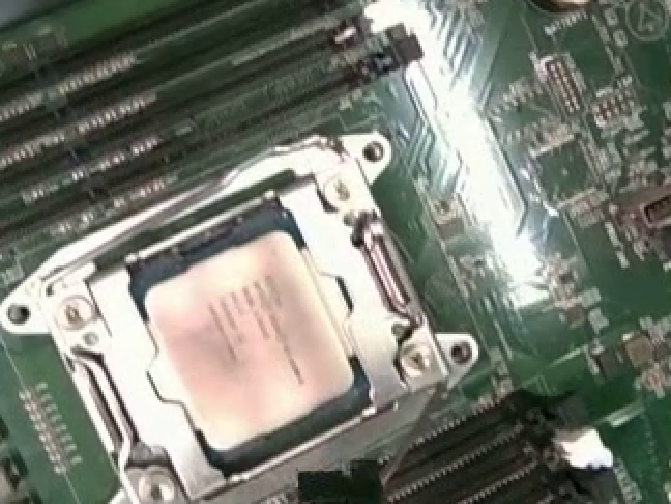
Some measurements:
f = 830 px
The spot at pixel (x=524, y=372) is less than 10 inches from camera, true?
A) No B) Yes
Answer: B
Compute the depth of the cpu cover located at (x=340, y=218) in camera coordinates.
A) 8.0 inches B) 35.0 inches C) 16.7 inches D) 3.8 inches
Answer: A
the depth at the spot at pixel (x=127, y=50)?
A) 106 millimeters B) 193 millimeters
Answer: B
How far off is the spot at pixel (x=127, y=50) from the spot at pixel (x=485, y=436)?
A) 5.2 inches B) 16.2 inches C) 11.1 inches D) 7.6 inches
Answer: A
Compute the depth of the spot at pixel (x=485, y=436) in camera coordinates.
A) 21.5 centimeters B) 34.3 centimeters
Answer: A
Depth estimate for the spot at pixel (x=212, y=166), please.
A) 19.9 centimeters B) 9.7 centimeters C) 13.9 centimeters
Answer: A
